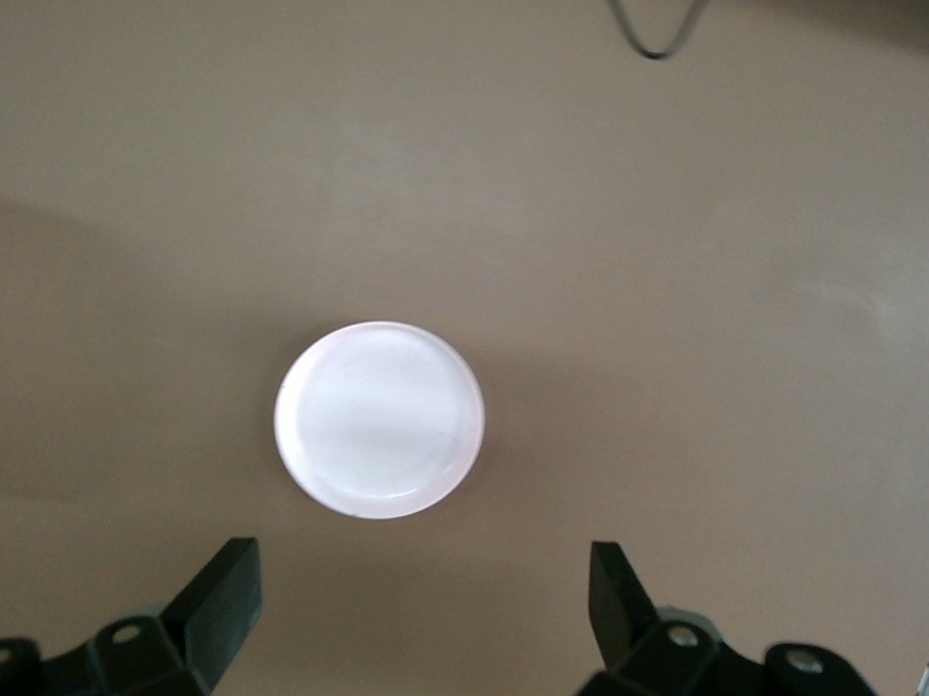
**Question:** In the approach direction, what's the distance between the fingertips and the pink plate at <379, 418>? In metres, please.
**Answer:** Roughly 0.357 m

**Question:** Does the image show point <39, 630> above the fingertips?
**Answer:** No

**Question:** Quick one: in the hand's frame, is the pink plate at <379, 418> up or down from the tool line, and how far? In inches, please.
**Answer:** Down 1.8 in

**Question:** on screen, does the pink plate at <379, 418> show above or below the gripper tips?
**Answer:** Above

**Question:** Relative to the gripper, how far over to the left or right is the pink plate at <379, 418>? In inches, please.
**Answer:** Left 2.7 in

